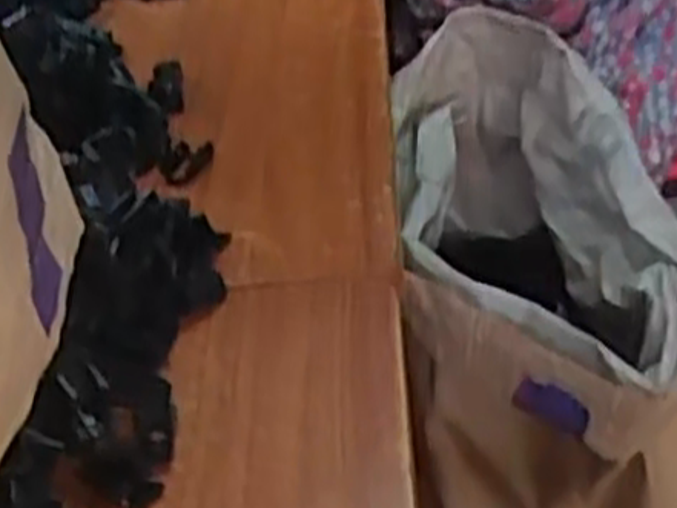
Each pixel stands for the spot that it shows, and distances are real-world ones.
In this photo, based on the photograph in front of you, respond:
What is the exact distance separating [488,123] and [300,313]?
0.462 m

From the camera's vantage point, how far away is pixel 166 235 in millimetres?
646

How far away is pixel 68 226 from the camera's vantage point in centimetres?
56.6

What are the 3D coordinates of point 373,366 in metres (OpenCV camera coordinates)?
(0.018, 0.056, 0.572)

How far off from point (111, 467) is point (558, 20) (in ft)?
2.503

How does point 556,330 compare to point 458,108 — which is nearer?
point 556,330

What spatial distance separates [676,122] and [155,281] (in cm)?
75.0

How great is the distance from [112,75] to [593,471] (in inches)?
17.38

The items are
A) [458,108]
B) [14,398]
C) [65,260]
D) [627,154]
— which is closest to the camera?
[14,398]

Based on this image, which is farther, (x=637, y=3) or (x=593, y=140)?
(x=637, y=3)

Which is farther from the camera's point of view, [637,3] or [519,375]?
[637,3]

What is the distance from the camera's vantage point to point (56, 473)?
1.586 ft

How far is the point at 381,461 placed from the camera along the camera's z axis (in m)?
0.509

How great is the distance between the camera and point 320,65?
0.915 meters

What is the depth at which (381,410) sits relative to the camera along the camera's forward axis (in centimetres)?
54.4

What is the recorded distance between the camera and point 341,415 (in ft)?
1.789

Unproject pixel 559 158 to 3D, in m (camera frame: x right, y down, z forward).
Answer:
(0.186, -0.080, 0.981)

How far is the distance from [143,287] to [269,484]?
155 millimetres

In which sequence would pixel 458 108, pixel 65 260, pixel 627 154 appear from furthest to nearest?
pixel 458 108, pixel 627 154, pixel 65 260

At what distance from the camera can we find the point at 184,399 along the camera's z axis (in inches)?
21.54

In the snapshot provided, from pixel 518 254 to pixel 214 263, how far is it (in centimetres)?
47.4

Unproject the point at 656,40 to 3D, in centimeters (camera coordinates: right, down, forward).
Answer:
(33.0, -22.1, 122.1)

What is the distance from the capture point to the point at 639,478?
0.706m
